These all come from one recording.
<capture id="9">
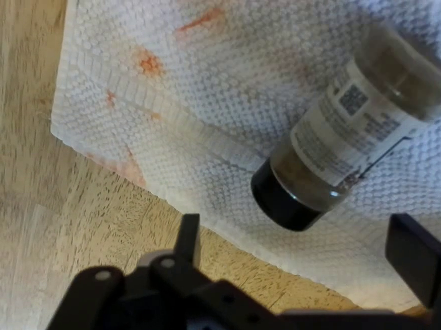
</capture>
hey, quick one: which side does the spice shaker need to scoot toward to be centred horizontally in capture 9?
Left
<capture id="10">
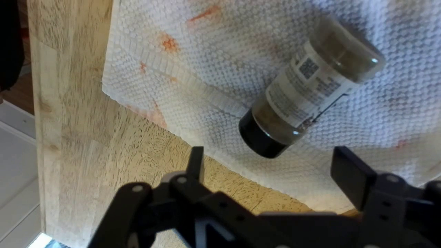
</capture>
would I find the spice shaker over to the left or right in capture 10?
Right
